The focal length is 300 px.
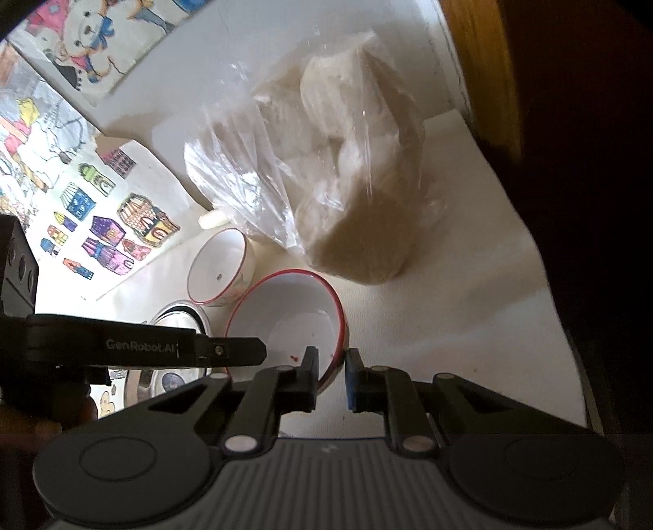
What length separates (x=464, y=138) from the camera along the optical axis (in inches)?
10.17

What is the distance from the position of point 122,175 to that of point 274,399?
39.9 cm

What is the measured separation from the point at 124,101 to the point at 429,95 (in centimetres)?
34.6

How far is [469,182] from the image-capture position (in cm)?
23.9

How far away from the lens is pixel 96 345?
99mm

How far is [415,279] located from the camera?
22.6 centimetres

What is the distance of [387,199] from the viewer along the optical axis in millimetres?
191

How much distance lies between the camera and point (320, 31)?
210 millimetres

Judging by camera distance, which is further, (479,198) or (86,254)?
(86,254)

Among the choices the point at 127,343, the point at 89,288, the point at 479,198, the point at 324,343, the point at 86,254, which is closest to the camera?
the point at 127,343

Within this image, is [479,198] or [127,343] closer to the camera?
[127,343]

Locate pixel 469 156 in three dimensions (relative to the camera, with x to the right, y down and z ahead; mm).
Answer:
(134, -126, 249)

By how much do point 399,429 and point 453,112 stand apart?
33.4 centimetres

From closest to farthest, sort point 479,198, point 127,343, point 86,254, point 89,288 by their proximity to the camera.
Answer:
point 127,343, point 479,198, point 86,254, point 89,288

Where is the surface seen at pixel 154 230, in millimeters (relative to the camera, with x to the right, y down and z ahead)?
(-272, -88, 407)

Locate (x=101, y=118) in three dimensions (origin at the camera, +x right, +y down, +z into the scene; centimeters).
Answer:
(-27.2, -20.1, 23.9)

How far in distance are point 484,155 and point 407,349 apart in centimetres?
20.6

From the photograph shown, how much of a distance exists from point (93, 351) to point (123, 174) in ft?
1.089

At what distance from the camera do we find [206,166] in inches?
8.26

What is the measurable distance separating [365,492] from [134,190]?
443 mm

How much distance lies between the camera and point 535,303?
0.563 ft

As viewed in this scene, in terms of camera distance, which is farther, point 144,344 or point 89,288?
point 89,288

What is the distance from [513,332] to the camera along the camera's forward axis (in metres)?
0.172
